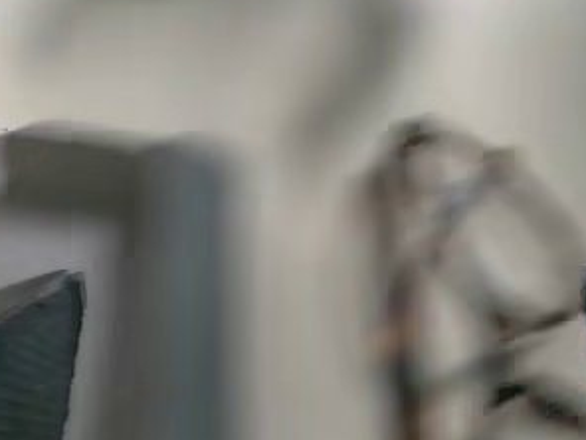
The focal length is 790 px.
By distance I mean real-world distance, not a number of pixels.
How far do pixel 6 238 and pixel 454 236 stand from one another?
0.11 m

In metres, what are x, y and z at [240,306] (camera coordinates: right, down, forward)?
(-0.012, 0.020, 0.178)

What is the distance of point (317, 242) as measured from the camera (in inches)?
7.39

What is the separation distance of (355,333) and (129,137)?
7.8 centimetres

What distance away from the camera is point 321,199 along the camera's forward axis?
7.64 inches

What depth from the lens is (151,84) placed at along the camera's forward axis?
21.4cm

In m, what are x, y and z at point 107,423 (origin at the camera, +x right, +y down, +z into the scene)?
(-0.039, 0.043, 0.161)

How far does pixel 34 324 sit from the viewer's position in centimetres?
8.3

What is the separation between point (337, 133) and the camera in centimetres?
20.5

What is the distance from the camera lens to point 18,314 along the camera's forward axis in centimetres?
7.9

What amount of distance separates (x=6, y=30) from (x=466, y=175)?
0.455 ft

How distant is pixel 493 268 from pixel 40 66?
0.14 meters

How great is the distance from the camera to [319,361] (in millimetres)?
172

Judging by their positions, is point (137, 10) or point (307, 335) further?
point (137, 10)

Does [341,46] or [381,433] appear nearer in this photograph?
[381,433]

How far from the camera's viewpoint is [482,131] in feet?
0.68

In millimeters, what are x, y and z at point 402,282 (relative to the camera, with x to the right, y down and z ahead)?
(26, 15, 182)

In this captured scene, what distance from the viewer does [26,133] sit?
7.97 inches

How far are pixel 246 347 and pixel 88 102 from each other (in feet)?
0.28

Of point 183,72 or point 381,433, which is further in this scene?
point 183,72
